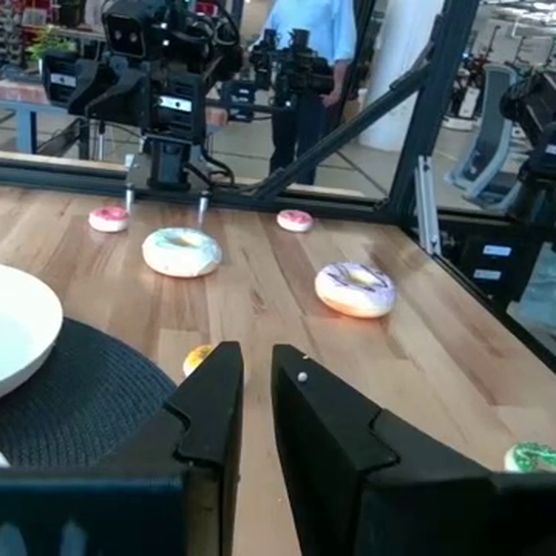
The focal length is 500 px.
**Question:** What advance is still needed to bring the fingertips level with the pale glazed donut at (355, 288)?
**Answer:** approximately 36.8 centimeters

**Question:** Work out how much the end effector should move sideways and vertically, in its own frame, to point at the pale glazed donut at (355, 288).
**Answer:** 12.3 centimeters to the right, 11.8 centimeters down

